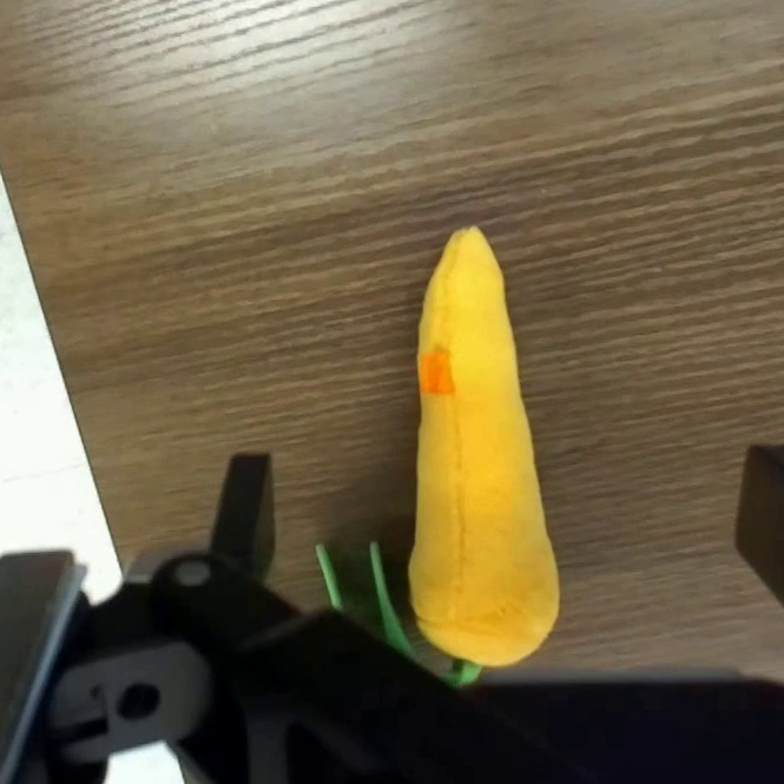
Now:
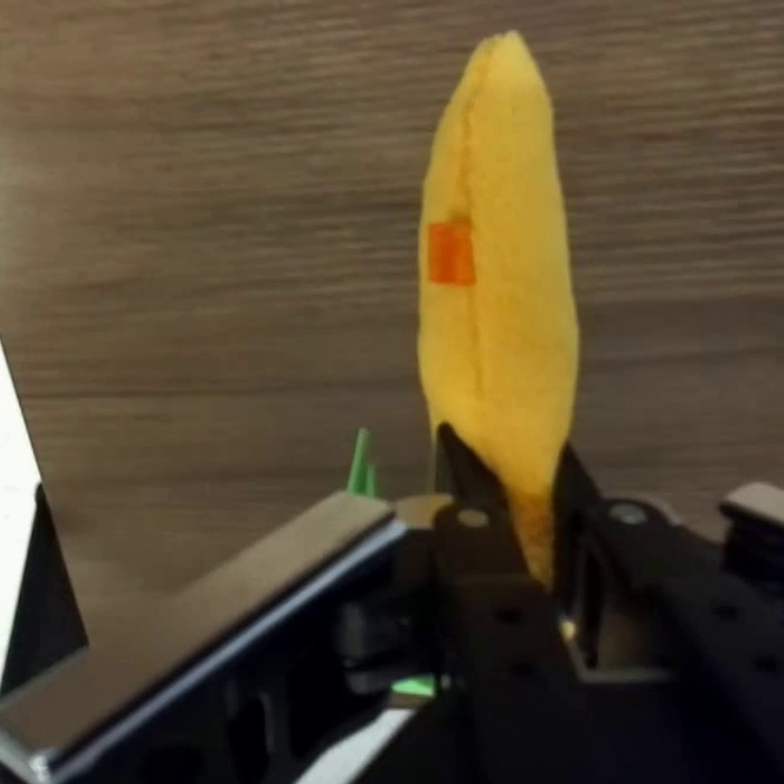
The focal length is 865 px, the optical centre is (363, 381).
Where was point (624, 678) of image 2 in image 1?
on the gripper
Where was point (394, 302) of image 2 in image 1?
hidden
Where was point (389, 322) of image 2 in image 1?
hidden
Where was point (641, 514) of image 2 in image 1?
on the gripper
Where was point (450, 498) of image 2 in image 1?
on the gripper
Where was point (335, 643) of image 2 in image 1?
on the gripper
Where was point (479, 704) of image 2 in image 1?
on the gripper
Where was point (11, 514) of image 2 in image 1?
out of view
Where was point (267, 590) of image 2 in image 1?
on the gripper
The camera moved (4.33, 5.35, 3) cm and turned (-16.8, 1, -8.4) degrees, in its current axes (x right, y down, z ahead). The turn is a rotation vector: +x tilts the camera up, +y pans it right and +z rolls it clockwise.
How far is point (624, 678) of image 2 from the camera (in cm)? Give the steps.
Match in image 1: it moves with the camera, so can't triangulate
Depth by eye ≈ 9.8 cm
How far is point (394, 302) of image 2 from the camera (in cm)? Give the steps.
Match in image 1: hidden, so can't triangulate
Depth by eye ≈ 26.2 cm
